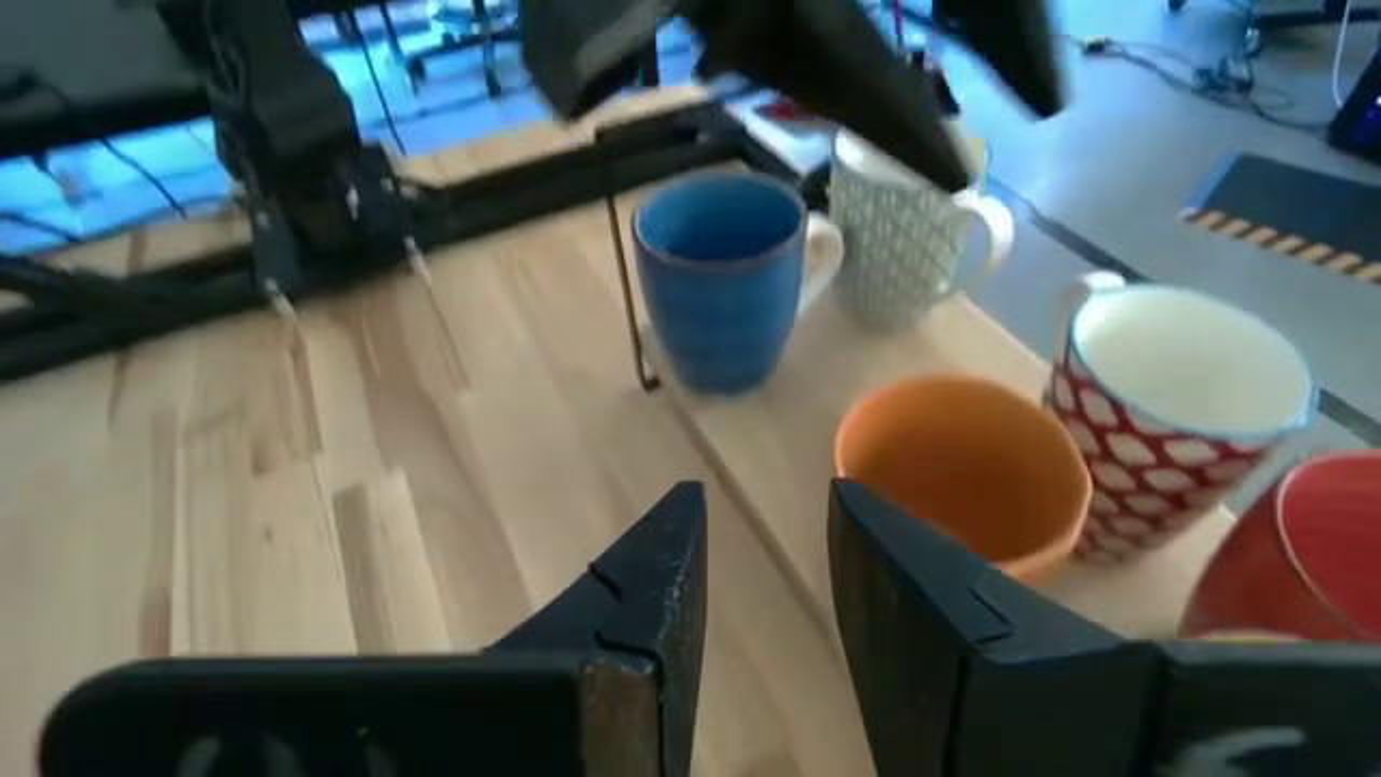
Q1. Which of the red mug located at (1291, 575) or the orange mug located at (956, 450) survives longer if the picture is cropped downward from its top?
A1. the red mug

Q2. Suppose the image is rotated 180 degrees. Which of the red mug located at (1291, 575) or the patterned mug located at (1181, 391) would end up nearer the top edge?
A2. the red mug

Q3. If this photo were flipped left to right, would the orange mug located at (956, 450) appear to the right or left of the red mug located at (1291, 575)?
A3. right

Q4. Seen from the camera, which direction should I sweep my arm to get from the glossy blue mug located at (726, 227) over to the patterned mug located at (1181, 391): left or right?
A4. right

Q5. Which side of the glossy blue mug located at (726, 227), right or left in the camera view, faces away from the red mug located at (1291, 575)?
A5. left

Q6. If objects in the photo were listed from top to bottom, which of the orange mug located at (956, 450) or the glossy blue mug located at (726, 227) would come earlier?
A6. the glossy blue mug

